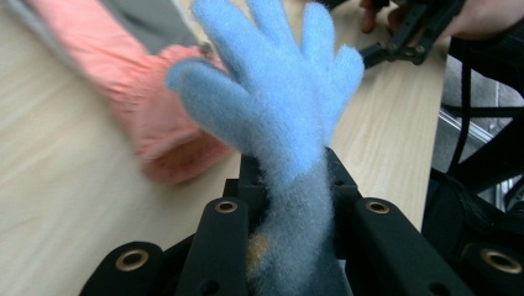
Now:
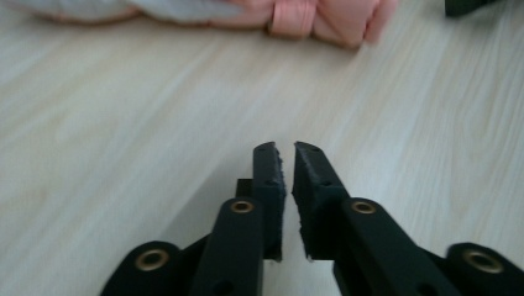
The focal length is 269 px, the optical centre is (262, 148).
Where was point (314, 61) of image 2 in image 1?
hidden
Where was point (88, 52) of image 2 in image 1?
[68, 106]
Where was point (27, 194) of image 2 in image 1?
[25, 220]
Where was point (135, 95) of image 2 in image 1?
[108, 140]
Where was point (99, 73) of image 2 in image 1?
[78, 123]
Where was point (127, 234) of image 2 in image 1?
[107, 246]
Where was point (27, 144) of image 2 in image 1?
[22, 182]
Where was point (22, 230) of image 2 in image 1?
[22, 248]
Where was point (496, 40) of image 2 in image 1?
[373, 93]
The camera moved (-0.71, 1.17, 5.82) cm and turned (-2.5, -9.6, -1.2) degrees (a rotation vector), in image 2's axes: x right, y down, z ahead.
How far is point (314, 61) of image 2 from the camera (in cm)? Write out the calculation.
Match in image 1: hidden, so can't triangulate
Depth ≈ 16.0 cm
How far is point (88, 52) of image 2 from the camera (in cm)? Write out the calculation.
Match in image 1: (68, 106)
Lens distortion: small
With the camera's turn undone = (68, 106) rotated by (2.5, 9.6, 1.2) degrees = (129, 95)
Shift in y = 95 − 52 = 43 px
Pixels from centre = 95 − 148 = -53 px
Depth = (focal length × move down − pixels from centre × move ahead) / shift = (269 × 1.17 − (-53) × 5.82) / 43 = (314.73 − (-308.46)) / 43 = 623.19 / 43 = 14.5 cm
